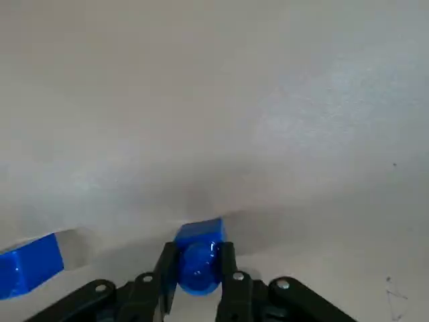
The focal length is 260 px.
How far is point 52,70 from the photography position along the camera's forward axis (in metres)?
0.202

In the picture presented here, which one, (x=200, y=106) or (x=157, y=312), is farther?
(x=200, y=106)

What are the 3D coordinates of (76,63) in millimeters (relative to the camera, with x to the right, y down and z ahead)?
(-108, -77, 200)

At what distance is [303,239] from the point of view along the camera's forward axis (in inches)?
7.34

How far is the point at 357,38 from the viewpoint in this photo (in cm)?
17.7

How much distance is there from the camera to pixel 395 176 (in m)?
0.178

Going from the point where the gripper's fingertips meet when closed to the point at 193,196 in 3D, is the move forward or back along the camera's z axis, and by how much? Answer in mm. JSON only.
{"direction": "forward", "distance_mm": 38}

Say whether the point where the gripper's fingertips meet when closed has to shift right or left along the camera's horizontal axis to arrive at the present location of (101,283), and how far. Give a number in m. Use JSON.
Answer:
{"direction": "left", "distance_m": 0.038}

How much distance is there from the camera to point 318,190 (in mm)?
184

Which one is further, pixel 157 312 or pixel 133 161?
pixel 133 161

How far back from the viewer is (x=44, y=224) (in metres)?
0.208

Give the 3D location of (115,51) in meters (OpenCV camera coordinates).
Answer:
(-0.076, -0.084, 0.196)

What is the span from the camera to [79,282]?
207mm

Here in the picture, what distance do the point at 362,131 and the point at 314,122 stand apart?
0.108 feet

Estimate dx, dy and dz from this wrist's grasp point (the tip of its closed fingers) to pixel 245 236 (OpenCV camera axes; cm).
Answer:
(3.1, 0.1, 3.5)

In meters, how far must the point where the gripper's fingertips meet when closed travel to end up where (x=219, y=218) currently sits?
0.041

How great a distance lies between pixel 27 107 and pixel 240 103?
0.557ft

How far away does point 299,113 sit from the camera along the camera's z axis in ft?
0.602

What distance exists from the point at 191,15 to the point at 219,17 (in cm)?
2.1

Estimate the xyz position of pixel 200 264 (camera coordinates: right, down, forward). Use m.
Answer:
(-0.008, 0.055, 0.140)

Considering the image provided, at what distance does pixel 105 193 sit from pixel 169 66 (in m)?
0.109

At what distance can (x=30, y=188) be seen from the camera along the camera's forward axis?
8.20 inches

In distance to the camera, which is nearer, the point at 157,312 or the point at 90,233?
the point at 157,312

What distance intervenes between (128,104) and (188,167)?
0.217ft

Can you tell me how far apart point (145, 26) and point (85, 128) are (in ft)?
0.298
